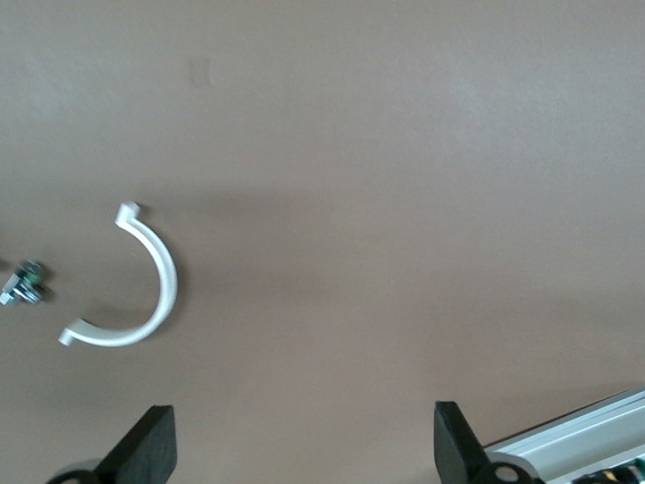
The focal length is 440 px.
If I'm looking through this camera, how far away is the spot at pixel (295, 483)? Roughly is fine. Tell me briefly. 59 centimetres or so.
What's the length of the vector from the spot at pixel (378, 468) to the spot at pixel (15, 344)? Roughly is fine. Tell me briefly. They're about 49 centimetres apart.
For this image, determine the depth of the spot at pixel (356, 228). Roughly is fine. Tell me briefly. It's about 50 centimetres away.
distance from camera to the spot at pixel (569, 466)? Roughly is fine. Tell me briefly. 50 centimetres from the camera.
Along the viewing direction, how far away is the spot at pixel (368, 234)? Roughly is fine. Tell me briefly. Roughly 50 centimetres.
